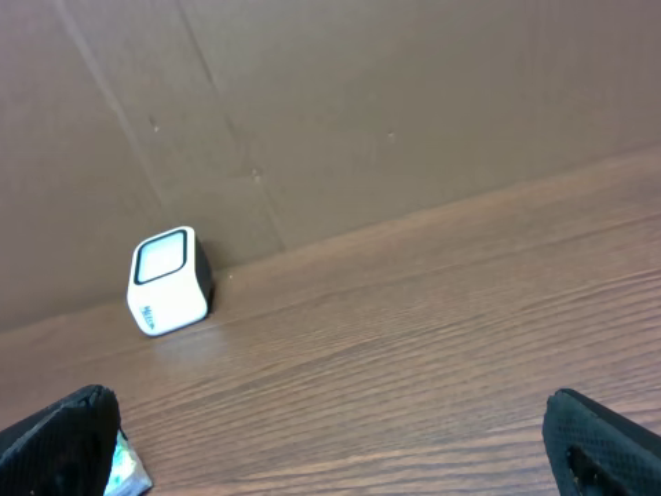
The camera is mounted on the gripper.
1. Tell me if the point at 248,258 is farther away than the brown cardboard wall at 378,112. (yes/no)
Yes.
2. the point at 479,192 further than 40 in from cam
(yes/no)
No.
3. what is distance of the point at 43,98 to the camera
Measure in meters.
0.593 m.
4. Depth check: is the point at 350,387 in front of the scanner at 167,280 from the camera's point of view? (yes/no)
Yes.
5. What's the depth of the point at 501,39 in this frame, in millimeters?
521 mm.
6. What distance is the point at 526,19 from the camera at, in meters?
0.510 m.
